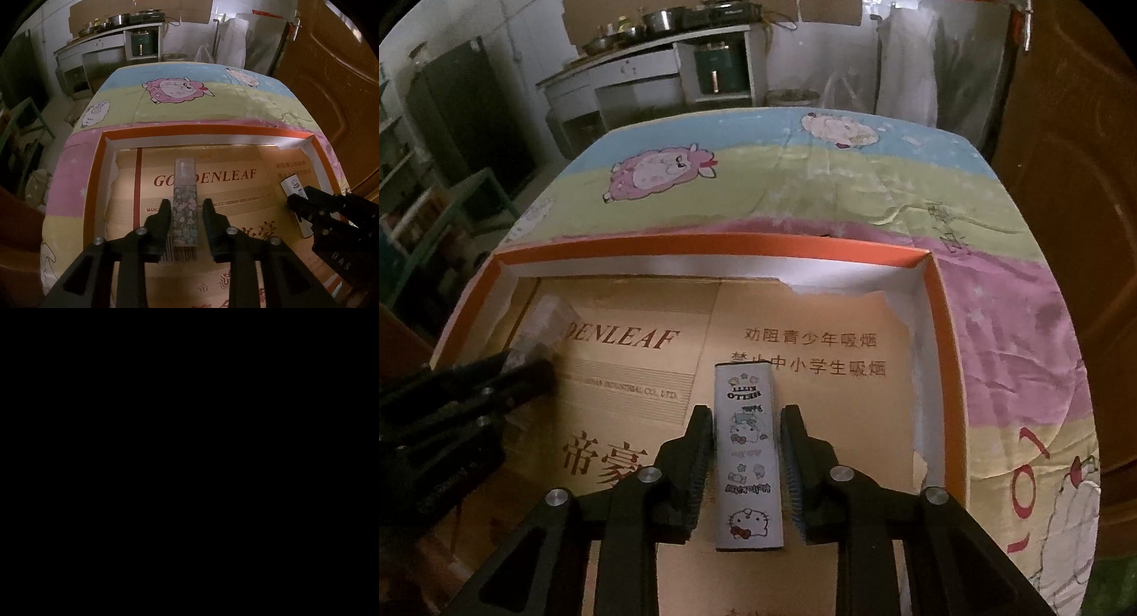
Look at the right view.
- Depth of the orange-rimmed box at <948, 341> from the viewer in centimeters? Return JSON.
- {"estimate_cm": 11.5}
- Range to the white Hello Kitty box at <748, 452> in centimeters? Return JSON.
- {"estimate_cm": 10.9}
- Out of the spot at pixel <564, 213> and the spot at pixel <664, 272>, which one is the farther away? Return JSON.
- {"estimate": "spot at pixel <564, 213>"}
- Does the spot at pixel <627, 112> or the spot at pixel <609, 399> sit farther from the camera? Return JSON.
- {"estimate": "spot at pixel <627, 112>"}
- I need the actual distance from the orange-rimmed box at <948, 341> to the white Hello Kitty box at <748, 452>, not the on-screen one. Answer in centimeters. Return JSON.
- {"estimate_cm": 9.4}
